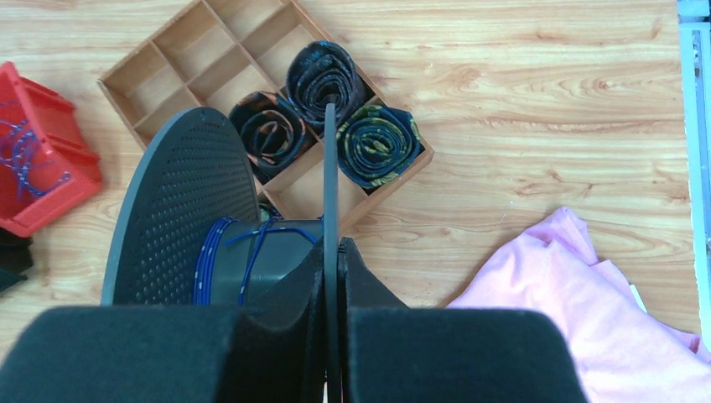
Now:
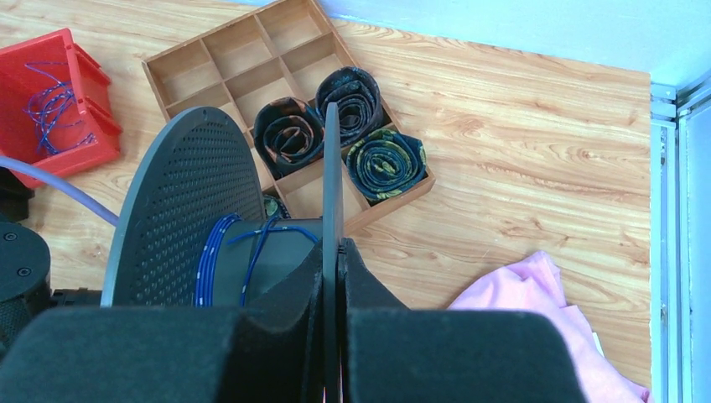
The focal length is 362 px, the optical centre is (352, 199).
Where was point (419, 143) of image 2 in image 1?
[409, 114]
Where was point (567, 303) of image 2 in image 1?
[598, 259]
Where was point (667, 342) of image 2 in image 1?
out of view
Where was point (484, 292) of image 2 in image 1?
[505, 264]
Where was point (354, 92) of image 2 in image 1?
[328, 68]
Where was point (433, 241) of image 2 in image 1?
[442, 216]
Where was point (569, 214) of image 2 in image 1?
[591, 158]
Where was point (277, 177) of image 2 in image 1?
[263, 181]
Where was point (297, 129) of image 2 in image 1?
[274, 124]
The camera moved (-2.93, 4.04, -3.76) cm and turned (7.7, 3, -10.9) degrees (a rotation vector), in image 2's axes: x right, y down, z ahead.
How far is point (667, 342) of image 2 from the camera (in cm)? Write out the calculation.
In image 1: out of view, so can't triangulate
Depth ≈ 43.3 cm
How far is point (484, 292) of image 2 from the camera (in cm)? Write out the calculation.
In image 1: (505, 264)
Lens distortion: small
With the camera's turn undone = (505, 264) rotated by (-7.7, -3, 10.9) degrees = (469, 341)
Parallax in y = 341 - 292 = 49 px
Pixels from centre = 341 - 199 = 142 px
Depth = (focal length × move down - pixels from centre × move ahead) / parallax = (362 × 4.04 - 142 × (-3.76)) / 49 = (1462.48 - (-533.92)) / 49 = 1996.4 / 49 = 40.7 cm
